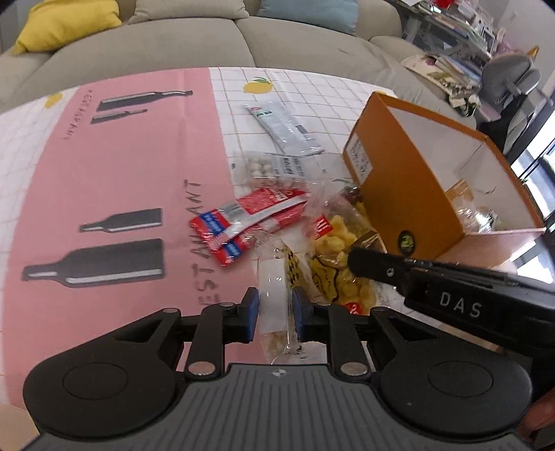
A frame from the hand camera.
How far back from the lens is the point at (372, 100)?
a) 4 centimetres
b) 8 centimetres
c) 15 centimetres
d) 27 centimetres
d
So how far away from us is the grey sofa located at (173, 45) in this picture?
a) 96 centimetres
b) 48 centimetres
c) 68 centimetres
b
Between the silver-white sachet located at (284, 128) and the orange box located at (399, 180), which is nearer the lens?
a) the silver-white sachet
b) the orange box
b
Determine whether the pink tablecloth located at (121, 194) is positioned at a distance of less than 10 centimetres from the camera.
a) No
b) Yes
a
